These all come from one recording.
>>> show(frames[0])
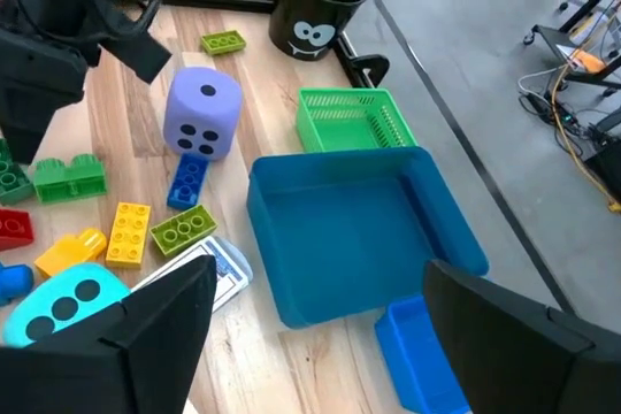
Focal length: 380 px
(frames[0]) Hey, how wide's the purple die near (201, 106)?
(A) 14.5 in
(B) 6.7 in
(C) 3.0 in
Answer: C
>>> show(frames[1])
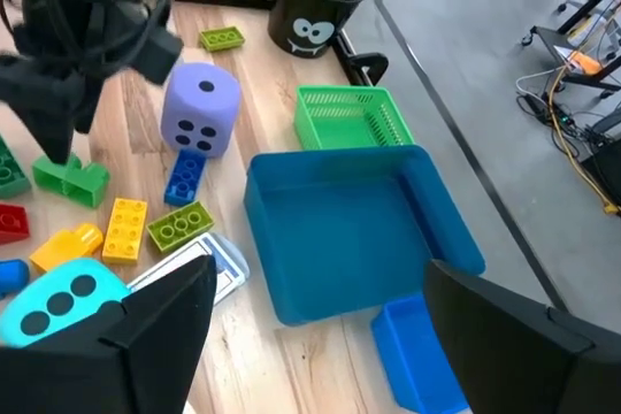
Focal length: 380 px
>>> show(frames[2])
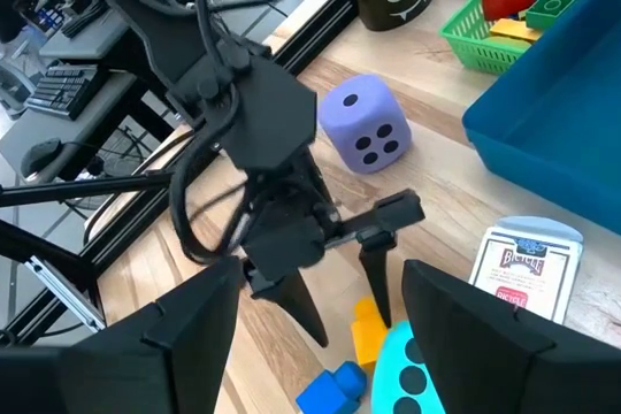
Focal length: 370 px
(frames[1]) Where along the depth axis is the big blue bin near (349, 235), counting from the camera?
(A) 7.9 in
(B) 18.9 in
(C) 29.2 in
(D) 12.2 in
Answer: B
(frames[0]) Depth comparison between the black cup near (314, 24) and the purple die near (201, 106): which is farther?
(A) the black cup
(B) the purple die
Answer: A
